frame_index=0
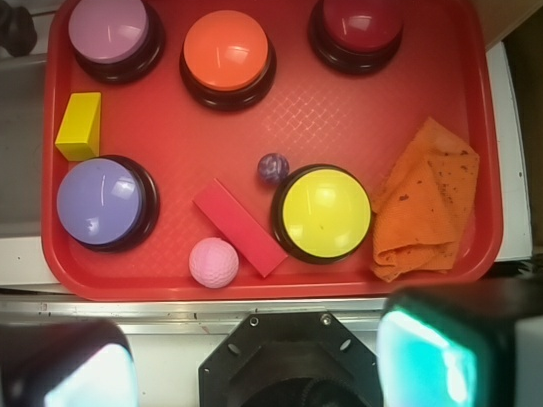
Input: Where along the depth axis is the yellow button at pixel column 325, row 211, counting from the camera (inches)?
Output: 10.3 inches
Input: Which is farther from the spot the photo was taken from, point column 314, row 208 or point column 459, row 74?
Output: point column 459, row 74
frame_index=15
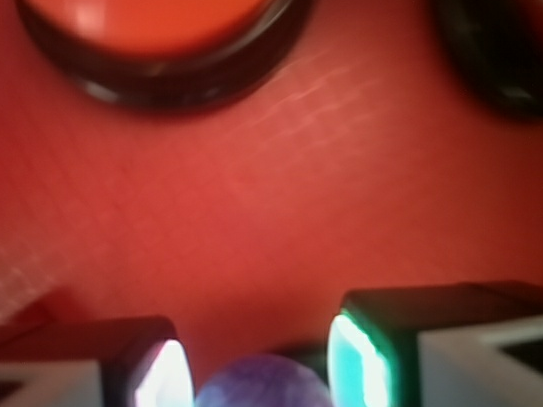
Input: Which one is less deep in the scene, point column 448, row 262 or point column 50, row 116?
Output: point column 50, row 116
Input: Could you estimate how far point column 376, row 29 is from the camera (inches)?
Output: 4.3 inches
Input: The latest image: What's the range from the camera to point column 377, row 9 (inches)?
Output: 4.3 inches
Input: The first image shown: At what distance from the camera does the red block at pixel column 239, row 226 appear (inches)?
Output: 11.0 inches
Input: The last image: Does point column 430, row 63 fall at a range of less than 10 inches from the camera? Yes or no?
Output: yes
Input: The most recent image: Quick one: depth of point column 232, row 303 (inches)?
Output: 4.4 inches
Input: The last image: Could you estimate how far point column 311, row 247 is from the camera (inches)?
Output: 4.5 inches
